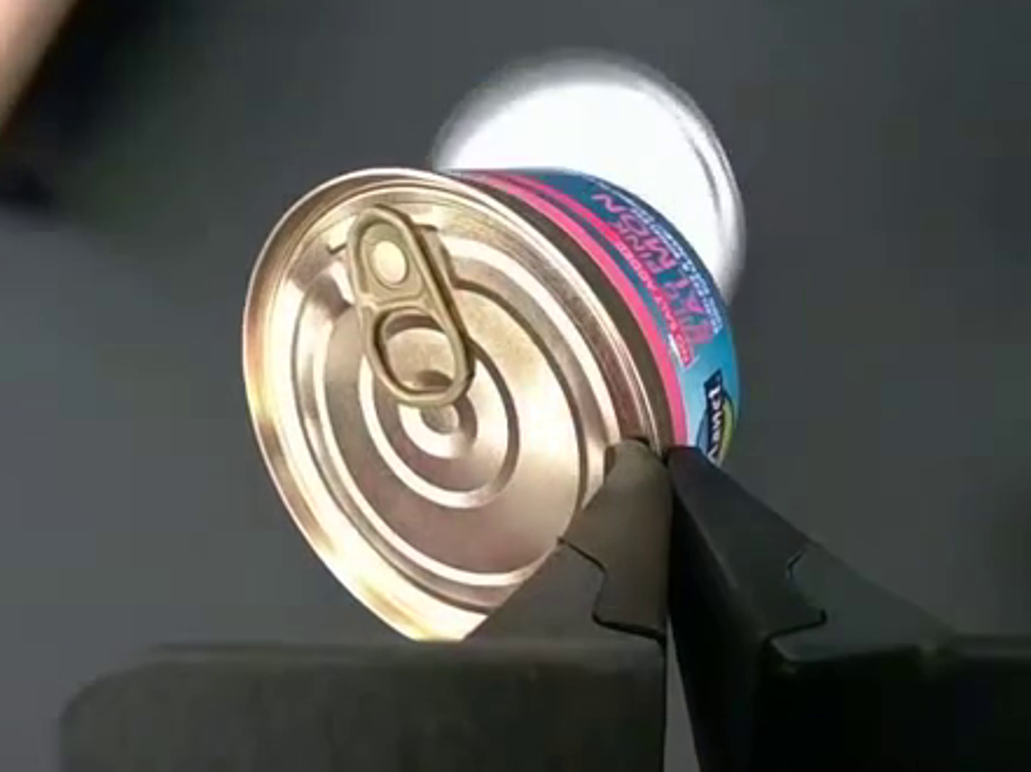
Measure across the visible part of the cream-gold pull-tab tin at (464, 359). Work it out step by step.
True size ≈ 8.3 cm
Edges: (278, 490), (661, 222)
Apparent size = √((661 − 278)² + (490 − 222)²) = 467 px
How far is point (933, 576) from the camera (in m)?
0.224
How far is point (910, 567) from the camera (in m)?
0.224
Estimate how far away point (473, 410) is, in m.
0.113
